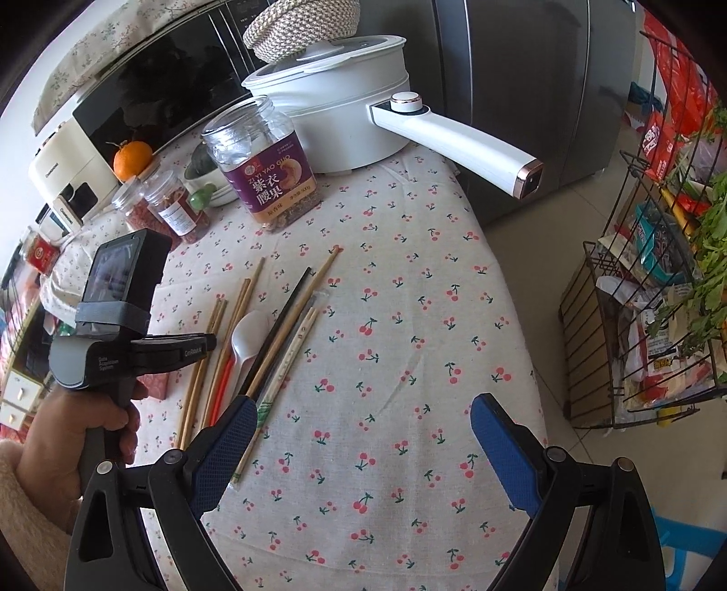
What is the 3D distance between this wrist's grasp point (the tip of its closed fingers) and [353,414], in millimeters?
102

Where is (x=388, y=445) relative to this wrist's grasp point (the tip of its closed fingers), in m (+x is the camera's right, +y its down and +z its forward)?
(0.017, 0.062, 0.075)

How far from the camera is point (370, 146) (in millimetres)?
321

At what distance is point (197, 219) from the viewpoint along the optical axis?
1.168 feet

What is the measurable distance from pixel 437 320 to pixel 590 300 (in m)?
0.313

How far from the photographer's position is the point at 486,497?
165 millimetres

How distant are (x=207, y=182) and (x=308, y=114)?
0.192m

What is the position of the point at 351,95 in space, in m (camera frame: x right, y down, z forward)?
(-0.017, -0.260, 0.248)

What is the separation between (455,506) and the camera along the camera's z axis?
6.61 inches

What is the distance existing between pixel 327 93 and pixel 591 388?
1.785ft

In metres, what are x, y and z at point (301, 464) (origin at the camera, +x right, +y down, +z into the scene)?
(-0.054, 0.122, 0.209)

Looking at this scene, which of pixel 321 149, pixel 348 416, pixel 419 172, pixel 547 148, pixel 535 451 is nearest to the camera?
pixel 535 451

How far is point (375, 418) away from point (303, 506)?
99 millimetres

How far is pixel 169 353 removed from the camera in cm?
15.2

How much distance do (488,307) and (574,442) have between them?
0.431 metres

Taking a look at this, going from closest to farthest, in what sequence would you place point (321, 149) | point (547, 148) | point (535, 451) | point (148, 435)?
point (535, 451), point (148, 435), point (321, 149), point (547, 148)

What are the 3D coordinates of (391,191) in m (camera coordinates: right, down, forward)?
(0.034, -0.166, 0.333)

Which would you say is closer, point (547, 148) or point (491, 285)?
point (491, 285)

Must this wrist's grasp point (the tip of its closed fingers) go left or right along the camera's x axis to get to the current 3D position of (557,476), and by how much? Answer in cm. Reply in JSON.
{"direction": "right", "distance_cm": 5.4}

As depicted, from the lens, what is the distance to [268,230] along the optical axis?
1.138ft

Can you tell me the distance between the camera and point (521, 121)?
1.228 feet

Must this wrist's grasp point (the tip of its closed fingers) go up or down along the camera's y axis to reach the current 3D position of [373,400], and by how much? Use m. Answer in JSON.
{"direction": "down", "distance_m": 0.030}

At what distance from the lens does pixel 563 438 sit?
0.414m

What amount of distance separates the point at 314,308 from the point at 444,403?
154mm

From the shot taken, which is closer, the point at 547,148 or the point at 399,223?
the point at 399,223

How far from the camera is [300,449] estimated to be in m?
0.216

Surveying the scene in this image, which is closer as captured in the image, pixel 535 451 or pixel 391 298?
pixel 535 451
